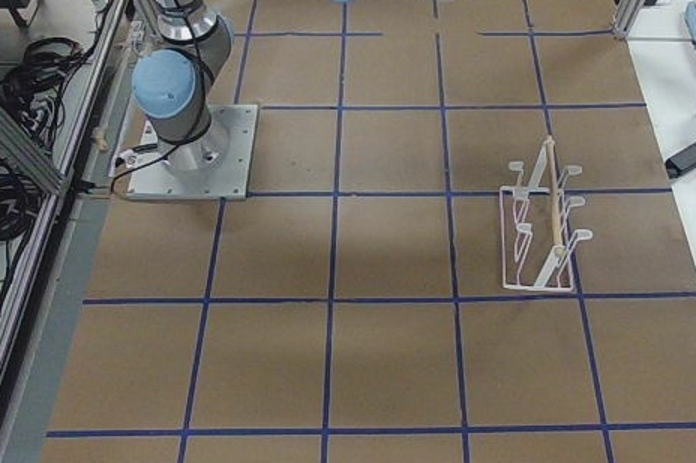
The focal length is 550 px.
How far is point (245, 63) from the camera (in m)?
1.367
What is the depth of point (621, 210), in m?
1.151
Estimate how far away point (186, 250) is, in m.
1.118
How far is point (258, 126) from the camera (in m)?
1.267
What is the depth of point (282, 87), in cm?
133.0
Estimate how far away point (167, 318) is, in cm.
104.7
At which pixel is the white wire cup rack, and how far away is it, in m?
(537, 241), 1.118 m
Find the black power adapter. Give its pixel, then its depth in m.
(689, 158), 1.288 m
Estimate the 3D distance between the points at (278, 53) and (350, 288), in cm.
66.5
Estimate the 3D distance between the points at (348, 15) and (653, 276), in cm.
97.3
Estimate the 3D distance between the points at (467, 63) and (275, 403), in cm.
90.1
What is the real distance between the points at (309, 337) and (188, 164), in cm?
46.2
